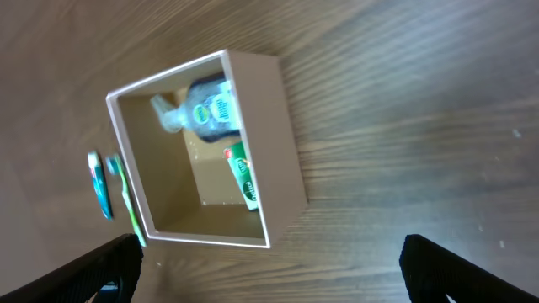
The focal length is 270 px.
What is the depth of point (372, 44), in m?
0.27
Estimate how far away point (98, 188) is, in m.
0.56
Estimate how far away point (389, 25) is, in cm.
26.0
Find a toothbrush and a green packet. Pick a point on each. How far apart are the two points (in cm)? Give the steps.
Toothbrush: at (94, 162), depth: about 54.7 cm
Green packet: at (234, 151), depth: about 34.9 cm
Offset in the image plane: about 30.7 cm
Depth offset = 54.7 - 34.9 = 19.8 cm
Distance = sqrt(offset in the image plane^2 + depth offset^2) = sqrt(30.7^2 + 19.8^2) = 36.5 cm
